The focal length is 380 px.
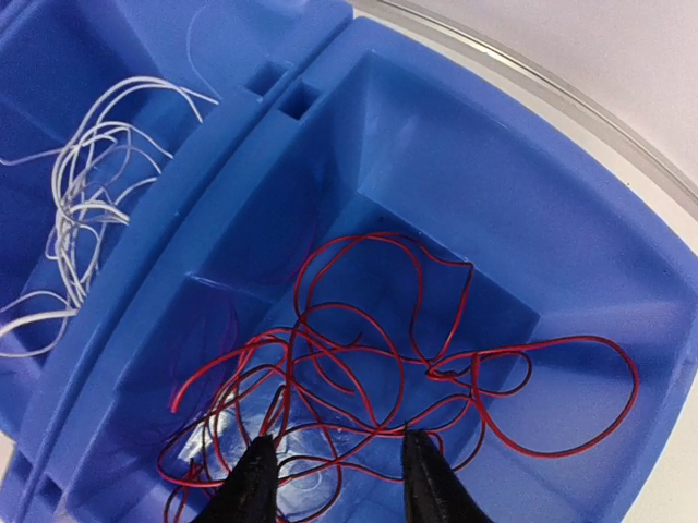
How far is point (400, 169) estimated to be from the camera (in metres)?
0.147

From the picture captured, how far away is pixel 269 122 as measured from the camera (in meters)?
0.090

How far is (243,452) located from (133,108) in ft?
0.717

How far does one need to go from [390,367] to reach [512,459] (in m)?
0.076

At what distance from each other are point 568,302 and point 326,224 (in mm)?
121

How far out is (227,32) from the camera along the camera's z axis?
123 millimetres

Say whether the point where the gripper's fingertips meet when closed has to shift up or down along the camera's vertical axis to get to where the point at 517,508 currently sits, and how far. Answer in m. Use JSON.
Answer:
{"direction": "down", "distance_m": 0.039}

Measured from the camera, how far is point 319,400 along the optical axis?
17.9 cm

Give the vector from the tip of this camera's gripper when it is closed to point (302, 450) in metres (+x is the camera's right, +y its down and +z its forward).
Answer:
(-0.019, 0.045, 0.083)

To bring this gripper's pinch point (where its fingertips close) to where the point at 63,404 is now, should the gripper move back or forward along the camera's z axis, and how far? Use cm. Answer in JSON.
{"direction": "back", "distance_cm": 1.8}

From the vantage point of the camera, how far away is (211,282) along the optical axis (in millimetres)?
97

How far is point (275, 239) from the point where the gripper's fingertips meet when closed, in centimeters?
7.2

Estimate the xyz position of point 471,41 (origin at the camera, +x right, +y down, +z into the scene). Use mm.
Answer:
(99, -169, 241)

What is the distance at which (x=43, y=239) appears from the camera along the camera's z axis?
0.619 ft

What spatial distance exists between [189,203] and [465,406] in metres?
0.164

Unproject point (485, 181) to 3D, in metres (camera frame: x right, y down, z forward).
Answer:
(0.048, -0.027, 0.117)

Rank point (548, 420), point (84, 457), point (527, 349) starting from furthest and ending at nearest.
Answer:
point (527, 349) → point (548, 420) → point (84, 457)

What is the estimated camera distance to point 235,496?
67 mm

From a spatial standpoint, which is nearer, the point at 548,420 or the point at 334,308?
the point at 548,420

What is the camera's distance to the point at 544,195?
0.102 metres

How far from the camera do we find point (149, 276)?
0.083 meters

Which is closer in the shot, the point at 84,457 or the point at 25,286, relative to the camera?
the point at 84,457

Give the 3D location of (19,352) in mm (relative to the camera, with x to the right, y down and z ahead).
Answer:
(-210, 59, 177)

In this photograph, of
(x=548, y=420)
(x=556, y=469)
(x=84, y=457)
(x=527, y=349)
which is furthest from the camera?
(x=527, y=349)

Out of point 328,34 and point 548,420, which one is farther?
point 548,420

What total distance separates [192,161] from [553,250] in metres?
0.123

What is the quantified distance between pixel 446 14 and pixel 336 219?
19.9 centimetres
